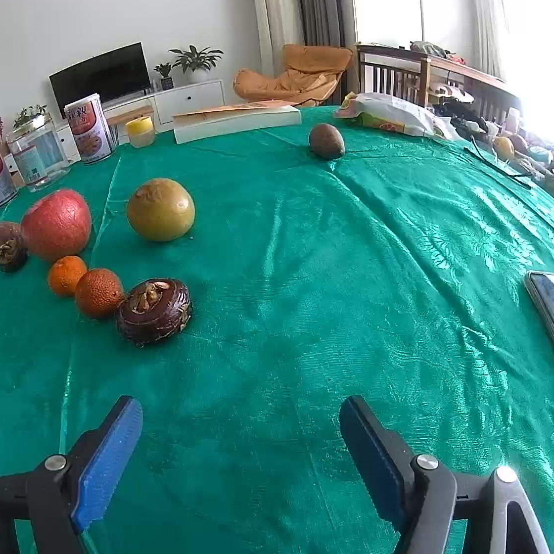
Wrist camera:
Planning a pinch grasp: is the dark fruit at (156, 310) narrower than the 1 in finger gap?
no
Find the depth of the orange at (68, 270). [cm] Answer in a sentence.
The distance from the camera to the orange at (68, 270) is 19.7 cm.
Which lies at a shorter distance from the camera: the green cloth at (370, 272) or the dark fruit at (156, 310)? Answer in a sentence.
Of the green cloth at (370, 272) and the dark fruit at (156, 310), the one in front from the camera's view is the dark fruit.
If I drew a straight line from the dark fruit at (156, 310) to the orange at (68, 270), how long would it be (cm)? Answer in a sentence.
The actual distance between the dark fruit at (156, 310) and the orange at (68, 270) is close to 9.5 cm.
